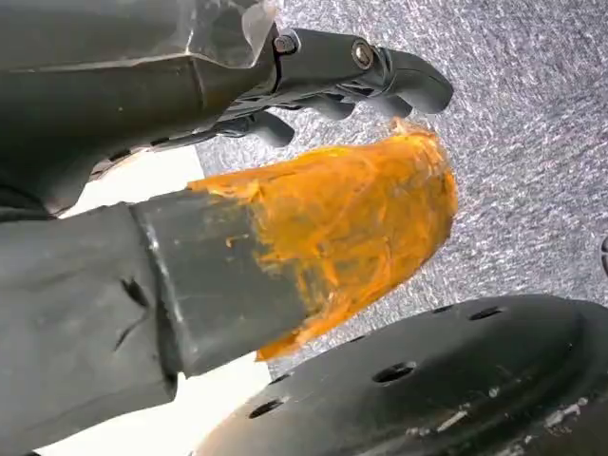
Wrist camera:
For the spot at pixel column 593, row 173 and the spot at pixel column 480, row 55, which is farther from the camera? The spot at pixel column 480, row 55.
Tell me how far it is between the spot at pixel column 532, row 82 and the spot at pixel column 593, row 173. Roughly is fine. Approx. 0.11 m.
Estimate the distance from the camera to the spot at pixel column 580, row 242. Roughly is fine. Approx. 0.41 m.
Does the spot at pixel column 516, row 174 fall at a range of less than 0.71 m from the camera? Yes.
